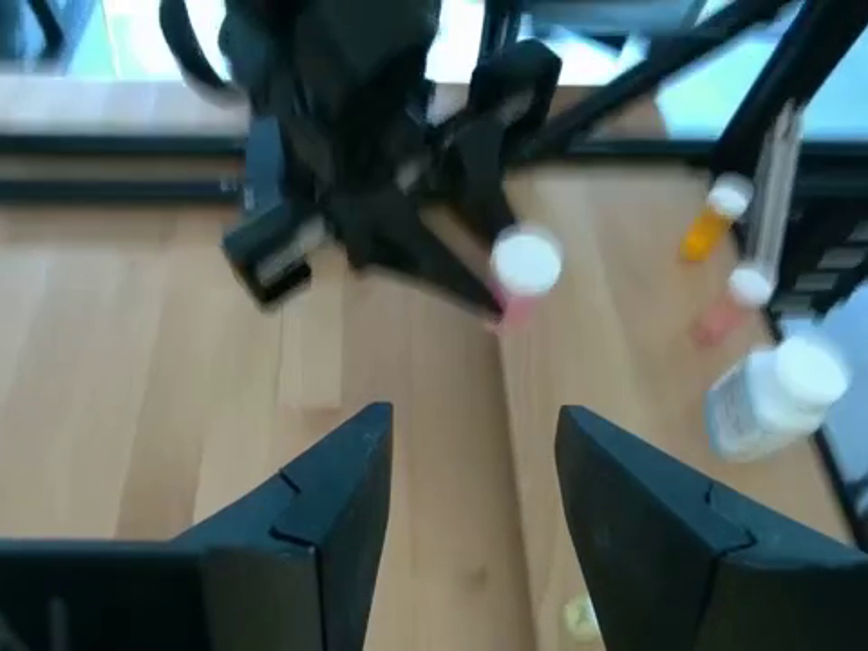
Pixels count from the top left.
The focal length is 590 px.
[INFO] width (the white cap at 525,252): 1 in
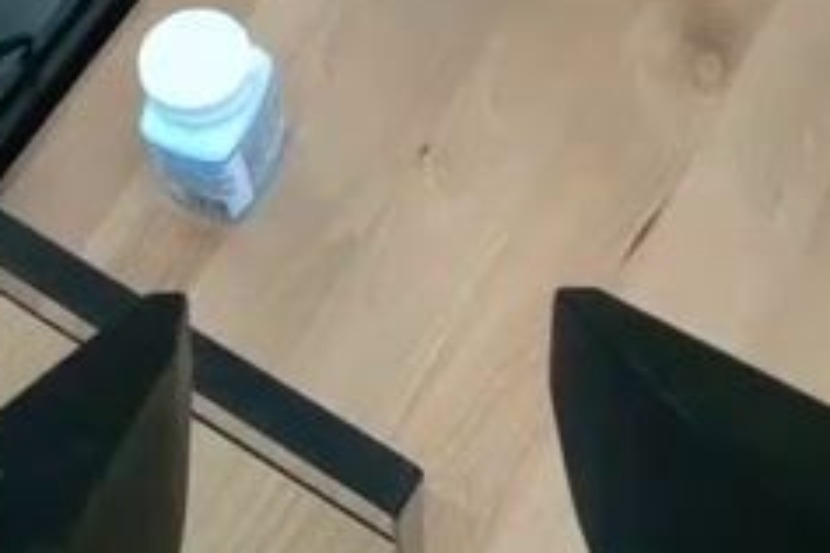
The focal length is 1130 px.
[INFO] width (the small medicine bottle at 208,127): 2 in
